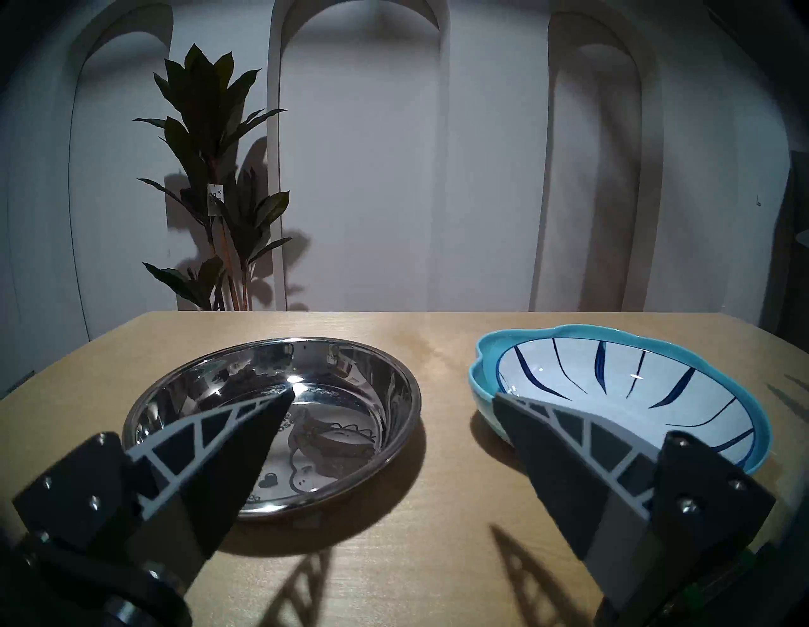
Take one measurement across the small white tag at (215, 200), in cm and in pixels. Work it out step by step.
Actual size ≈ 12.6 cm
Edge pixels: (215, 184), (215, 216)
Size in pixels = 216 - 184 = 32 px
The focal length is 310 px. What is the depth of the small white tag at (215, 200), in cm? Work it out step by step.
Depth = focal length · actual size / size in pixels = 310 · 12.6 / 32 = 122.1 cm
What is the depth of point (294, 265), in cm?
161.9
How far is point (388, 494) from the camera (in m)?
0.177
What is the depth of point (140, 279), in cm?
151.6
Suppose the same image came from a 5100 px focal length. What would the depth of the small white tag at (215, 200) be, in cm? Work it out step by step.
Depth = focal length · actual size / size in pixels = 5100 · 12.6 / 32 = 2008.1 cm
